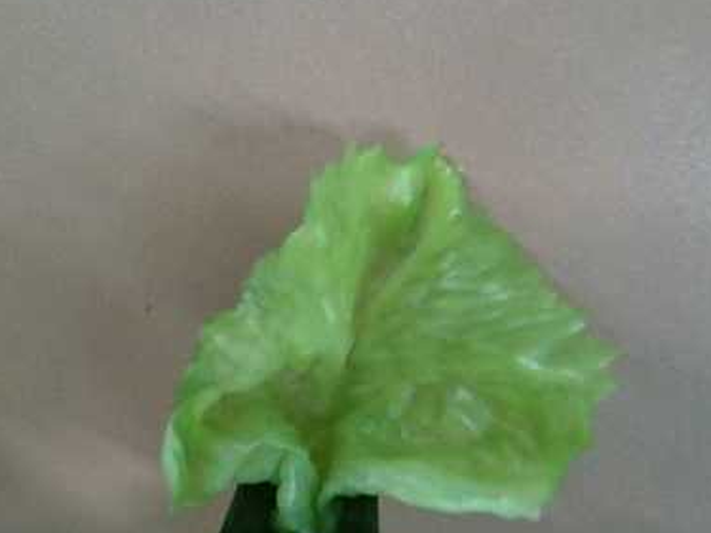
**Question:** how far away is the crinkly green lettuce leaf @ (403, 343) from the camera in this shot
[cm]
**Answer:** About 15.0 centimeters from the camera.

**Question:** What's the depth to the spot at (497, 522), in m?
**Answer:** Maybe 0.189 meters.

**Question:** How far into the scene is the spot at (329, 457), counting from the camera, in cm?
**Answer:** I'd say 14.0 centimeters.

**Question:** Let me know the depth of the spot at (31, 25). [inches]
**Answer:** I'd estimate 6.3 inches.

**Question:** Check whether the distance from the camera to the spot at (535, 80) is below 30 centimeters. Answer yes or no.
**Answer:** Yes.

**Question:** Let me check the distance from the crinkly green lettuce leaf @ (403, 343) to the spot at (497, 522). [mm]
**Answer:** Roughly 68 millimeters.

